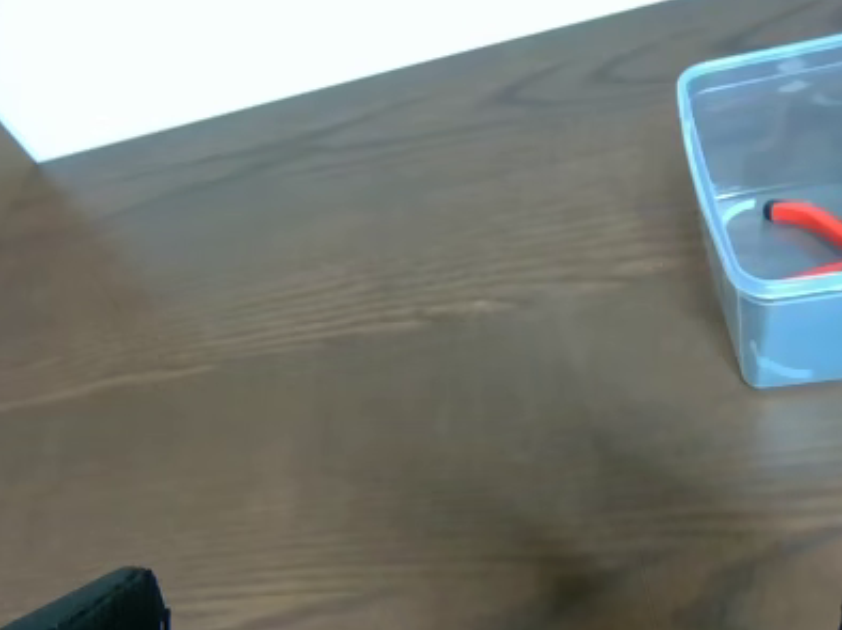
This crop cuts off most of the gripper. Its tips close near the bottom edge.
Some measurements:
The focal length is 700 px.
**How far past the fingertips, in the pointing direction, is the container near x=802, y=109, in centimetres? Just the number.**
38.2

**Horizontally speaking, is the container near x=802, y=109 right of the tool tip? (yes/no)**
yes

